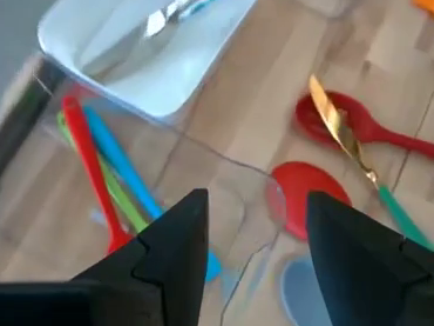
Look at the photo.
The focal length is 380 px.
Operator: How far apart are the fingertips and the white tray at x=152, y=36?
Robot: 311 millimetres
